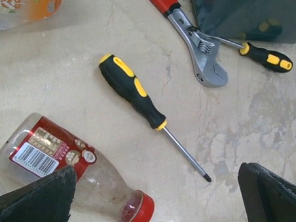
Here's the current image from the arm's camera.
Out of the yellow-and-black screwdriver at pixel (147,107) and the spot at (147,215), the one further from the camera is the yellow-and-black screwdriver at pixel (147,107).
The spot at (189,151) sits 0.359 metres from the camera.
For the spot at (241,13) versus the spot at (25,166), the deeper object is the spot at (241,13).
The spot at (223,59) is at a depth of 0.417 metres.
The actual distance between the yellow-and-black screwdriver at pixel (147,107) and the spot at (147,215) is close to 0.118 metres.
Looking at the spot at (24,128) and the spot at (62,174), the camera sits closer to the spot at (62,174).
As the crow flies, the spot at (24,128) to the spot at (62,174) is 0.125 metres.
